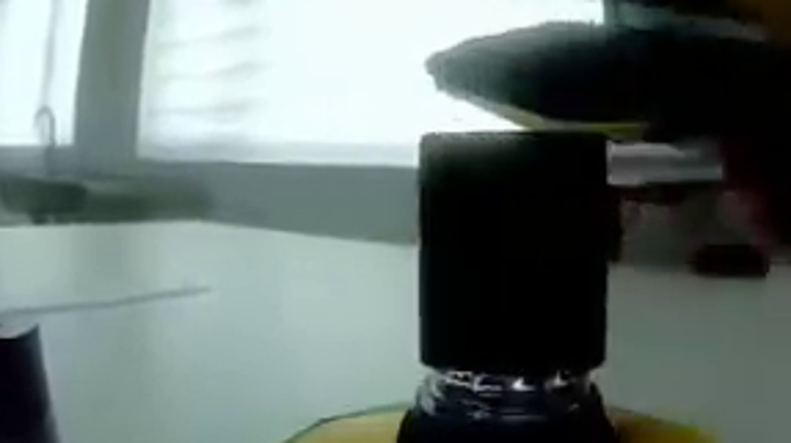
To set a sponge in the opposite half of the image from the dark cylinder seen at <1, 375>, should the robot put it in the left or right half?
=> right
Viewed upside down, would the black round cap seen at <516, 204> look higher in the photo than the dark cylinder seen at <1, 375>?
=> no
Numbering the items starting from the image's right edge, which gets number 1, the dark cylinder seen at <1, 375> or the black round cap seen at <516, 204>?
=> the black round cap
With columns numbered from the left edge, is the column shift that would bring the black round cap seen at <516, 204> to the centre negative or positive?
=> negative
